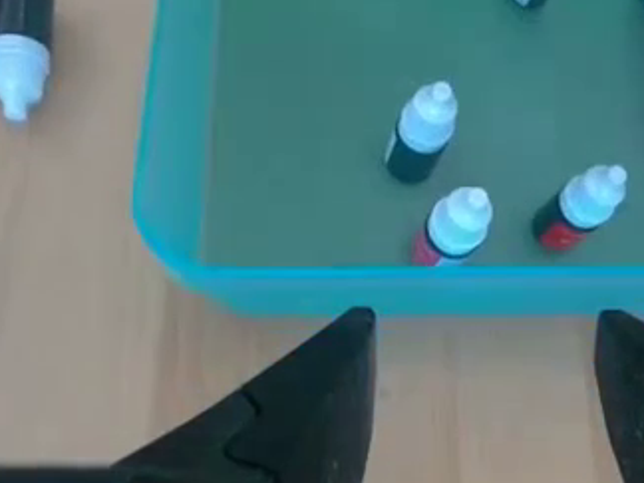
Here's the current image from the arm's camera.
please estimate depth for the spot at (478, 275)
Give it in cm.
Roughly 15.5 cm.
Depth of the spot at (442, 442) from the viewer in cm?
Looks like 20.3 cm.
depth check: the spot at (362, 322) vs the spot at (410, 340), which is farther
the spot at (410, 340)
Find which of the spot at (165, 161) and the spot at (301, 122) lies farther from the camera.
Farther: the spot at (301, 122)
does the spot at (432, 215) exceed 30 cm in distance from the camera
No.
